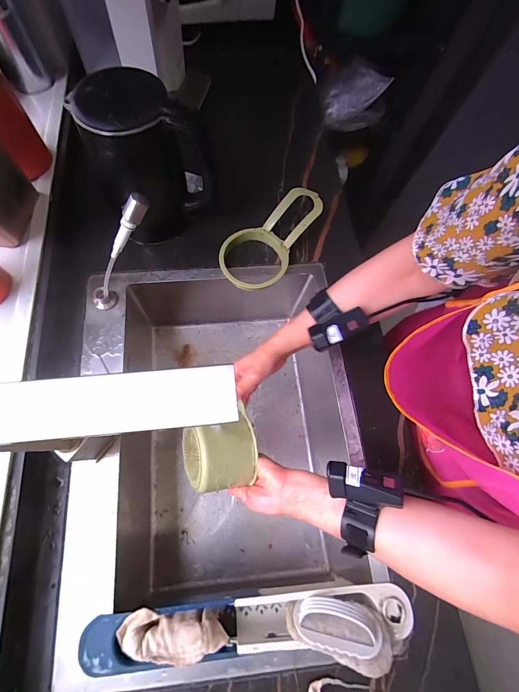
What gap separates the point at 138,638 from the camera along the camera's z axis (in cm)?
38.5

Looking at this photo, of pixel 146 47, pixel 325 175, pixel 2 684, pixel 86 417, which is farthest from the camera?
pixel 325 175

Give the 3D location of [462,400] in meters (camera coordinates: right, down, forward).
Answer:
(0.255, 0.068, 0.418)

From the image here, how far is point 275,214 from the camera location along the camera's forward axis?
0.573 meters

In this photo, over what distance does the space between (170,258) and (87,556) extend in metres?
0.551

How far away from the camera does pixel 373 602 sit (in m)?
0.438

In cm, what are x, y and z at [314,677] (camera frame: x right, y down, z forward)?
(6.4, 41.7, 40.3)

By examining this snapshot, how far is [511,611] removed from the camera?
0.281 meters

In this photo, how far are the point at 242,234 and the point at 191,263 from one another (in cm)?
12.4

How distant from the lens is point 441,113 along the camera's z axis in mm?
809

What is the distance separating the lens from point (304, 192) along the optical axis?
22.78 inches

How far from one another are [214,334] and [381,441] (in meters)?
0.424

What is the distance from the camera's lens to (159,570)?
57.4cm

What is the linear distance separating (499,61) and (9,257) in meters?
1.082

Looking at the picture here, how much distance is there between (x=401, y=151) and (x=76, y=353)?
1016 millimetres

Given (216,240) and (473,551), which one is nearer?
(473,551)

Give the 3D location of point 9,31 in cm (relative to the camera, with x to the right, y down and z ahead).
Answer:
(-46.6, -58.4, 50.6)

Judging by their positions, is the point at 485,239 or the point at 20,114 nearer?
the point at 485,239

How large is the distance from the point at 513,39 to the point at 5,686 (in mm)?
1358

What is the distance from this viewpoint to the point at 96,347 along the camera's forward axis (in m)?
0.501

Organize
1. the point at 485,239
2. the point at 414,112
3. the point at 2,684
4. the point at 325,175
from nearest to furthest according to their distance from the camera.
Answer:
the point at 485,239
the point at 2,684
the point at 414,112
the point at 325,175

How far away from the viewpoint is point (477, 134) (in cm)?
86.3

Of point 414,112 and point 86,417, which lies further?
point 414,112
